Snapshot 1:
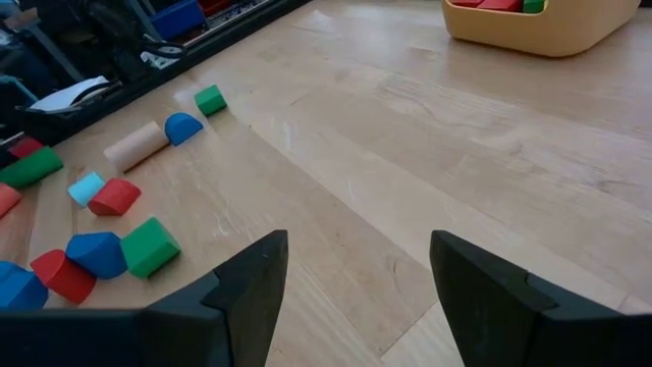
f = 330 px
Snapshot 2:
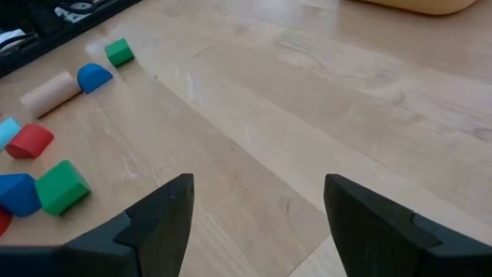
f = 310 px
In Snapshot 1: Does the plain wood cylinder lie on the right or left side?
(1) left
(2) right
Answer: 1
